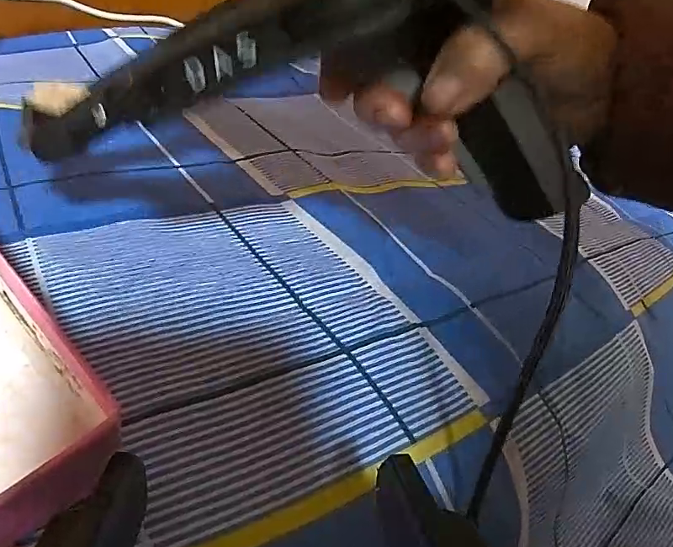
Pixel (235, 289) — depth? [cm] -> 20.5cm
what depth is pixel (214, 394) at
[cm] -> 15.8cm
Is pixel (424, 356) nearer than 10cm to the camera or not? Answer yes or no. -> no
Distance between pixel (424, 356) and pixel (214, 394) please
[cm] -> 8.7cm
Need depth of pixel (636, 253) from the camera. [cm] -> 37.2cm
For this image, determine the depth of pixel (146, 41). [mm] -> 446mm
